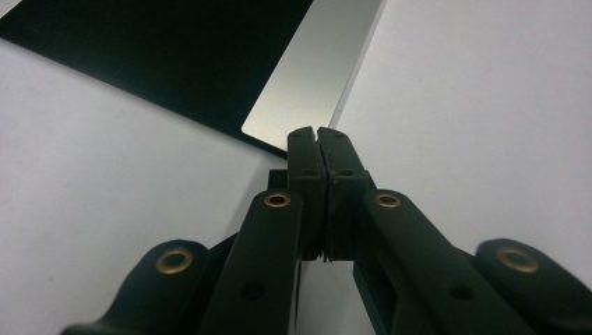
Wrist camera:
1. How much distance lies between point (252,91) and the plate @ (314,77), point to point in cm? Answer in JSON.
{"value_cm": 2.8}
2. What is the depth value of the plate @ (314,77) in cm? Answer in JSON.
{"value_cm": 13.0}
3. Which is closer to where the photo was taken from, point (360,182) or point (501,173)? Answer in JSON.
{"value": "point (360,182)"}
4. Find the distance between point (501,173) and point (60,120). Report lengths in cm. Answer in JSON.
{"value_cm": 17.0}
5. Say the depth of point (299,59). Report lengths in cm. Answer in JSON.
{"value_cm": 13.3}
